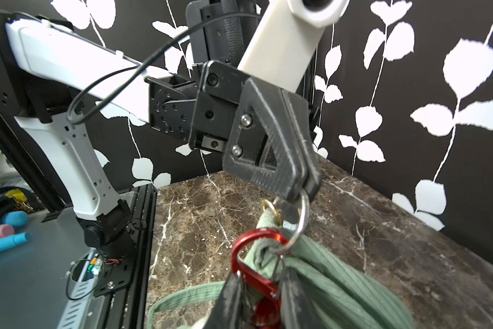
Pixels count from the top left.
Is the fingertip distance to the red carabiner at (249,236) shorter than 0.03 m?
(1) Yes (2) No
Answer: (1)
